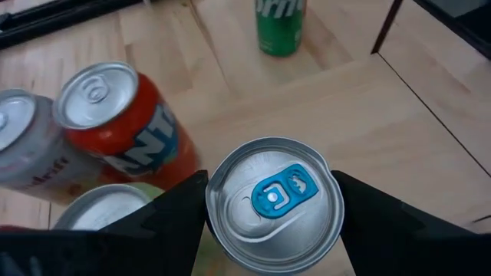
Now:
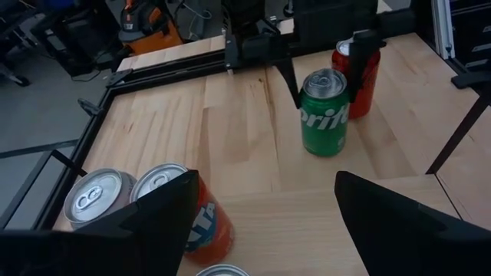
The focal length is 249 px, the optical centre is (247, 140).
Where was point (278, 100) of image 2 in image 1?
[209, 21]
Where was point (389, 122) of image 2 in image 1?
[325, 23]
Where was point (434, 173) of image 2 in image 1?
[377, 52]
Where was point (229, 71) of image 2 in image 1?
[145, 0]
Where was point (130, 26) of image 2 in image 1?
out of view
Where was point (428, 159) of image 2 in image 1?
[366, 49]
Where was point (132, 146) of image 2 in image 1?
hidden
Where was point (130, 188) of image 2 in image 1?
[50, 106]
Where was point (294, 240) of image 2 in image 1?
hidden
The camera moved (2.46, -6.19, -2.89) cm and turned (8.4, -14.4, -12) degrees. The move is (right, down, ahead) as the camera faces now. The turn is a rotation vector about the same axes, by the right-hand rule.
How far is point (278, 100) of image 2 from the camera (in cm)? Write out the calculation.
Same point in image 1: (209, 21)
Lens distortion: small
Corrected for the turn = (209, 21) rotated by (-8.4, 14.4, 12) degrees = (293, 64)
Shift in y = 64 - 100 = -36 px
Pixels from centre = 64 - 140 = -76 px
Depth = (focal length * move down - pixels from centre * move ahead) / shift = (249 * (-6.19) - (-76) * (-2.89)) / (-36) = (-1541.31 - 219.64) / (-36) = -1760.95 / (-36) = 48.9 cm
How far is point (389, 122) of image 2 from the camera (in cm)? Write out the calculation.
Same point in image 1: (325, 23)
Lens distortion: small
Corrected for the turn = (325, 23) rotated by (-8.4, 14.4, 12) degrees = (416, 79)
Shift in y = 79 - 122 = -43 px
Pixels from centre = 79 - 140 = -61 px
Depth = (focal length * move down - pixels from centre * move ahead) / shift = (249 * (-6.19) - (-61) * (-2.89)) / (-43) = (-1541.31 - 176.29) / (-43) = -1717.6 / (-43) = 39.9 cm
